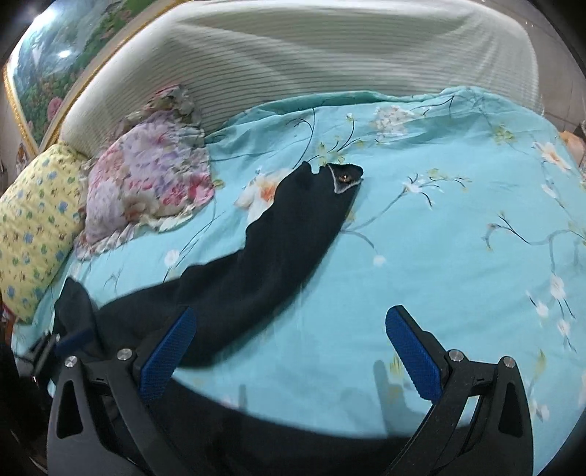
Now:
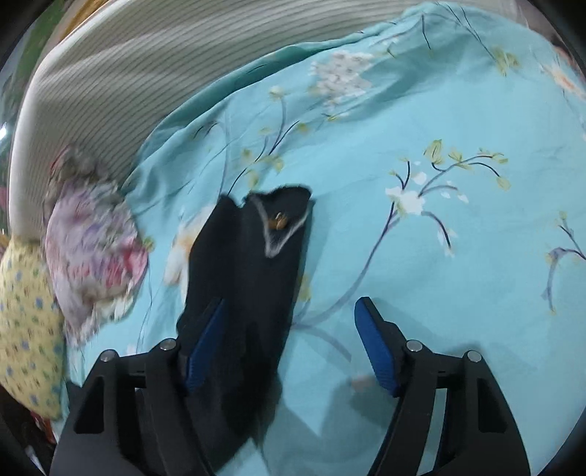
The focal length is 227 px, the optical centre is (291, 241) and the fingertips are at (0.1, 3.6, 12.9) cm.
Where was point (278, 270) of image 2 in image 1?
[339, 202]
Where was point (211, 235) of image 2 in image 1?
[293, 181]
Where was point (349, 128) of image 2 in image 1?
[388, 151]
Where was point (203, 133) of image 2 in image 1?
[293, 123]
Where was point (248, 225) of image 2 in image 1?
[320, 181]
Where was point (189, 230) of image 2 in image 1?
[267, 178]
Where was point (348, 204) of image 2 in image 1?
[380, 184]
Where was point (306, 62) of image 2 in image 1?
[373, 105]
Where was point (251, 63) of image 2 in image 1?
[338, 93]
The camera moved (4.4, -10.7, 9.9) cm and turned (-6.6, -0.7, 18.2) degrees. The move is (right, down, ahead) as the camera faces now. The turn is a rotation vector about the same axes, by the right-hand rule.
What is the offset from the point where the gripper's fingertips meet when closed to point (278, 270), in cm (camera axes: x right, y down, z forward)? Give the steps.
Same point in image 1: (339, 202)
Lens distortion: small
Without the rotation = (339, 202) rotated by (6.6, 0.7, -18.2) degrees = (324, 161)
Disparity in y = 161 - 270 = -109 px
Pixels from centre = 161 - 241 = -80 px
Depth = (focal length * move down - pixels from centre * move ahead) / disparity = (227 * (-10.7) - (-80) * 9.9) / (-109) = (-2428.9 - (-792)) / (-109) = -1636.9 / (-109) = 15.0 cm
Right of the camera = (x - centre x) * depth / focal length = (278 - 291) * 15.0 / 227 = -0.9 cm
Down from the camera = (y - centre y) * depth / focal length = (270 - 241) * 15.0 / 227 = 1.9 cm
From the fingertips = (right, down, depth) - fingertips = (-0.9, 1.9, 15.0) - (0.1, 3.6, 12.9) = (-1.0, -1.7, 2.1) cm
If I closed now, would that point be between the fingertips? no
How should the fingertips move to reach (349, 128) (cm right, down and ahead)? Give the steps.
Same point in image 1: (388, 151)
Lens distortion: too large to triangulate
Estimated depth ≈ 17.9 cm
Right of the camera ≈ 5.2 cm
Down from the camera ≈ -10.1 cm
From the fingertips = (right, down, depth) - fingertips = (5.2, -10.1, 17.9) - (0.1, 3.6, 12.9) = (5.1, -13.7, 5.0) cm
If I closed now, would that point be between the fingertips? no
